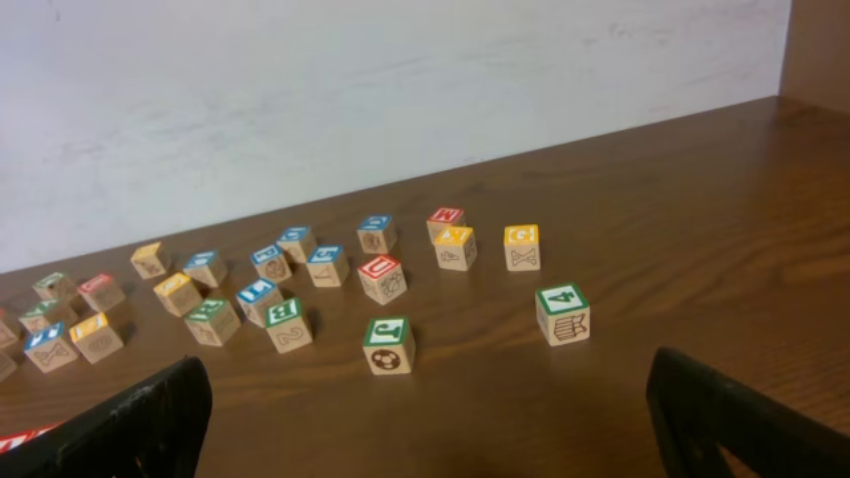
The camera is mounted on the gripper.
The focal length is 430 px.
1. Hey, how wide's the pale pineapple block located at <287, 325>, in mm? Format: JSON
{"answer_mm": 32}
